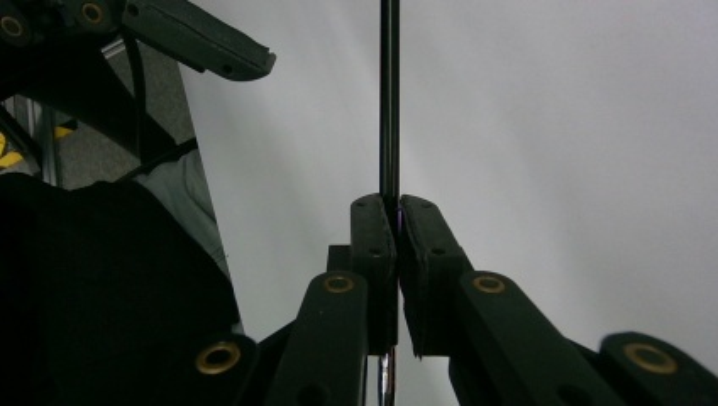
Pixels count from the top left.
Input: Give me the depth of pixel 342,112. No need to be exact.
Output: Somewhere near 250 millimeters.
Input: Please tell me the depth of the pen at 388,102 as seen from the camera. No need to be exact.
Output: Roughly 87 millimeters.
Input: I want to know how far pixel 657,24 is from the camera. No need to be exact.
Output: Somewhere near 218 millimeters.
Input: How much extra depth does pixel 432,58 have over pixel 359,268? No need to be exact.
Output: Approximately 168 millimeters.
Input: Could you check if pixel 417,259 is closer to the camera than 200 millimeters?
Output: yes
